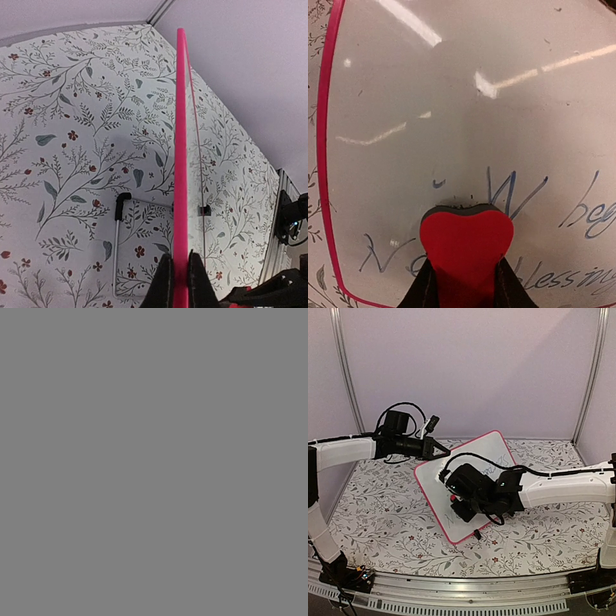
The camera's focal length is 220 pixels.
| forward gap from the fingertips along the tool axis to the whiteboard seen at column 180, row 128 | 53 mm |
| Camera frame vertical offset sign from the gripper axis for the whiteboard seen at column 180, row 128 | Up |
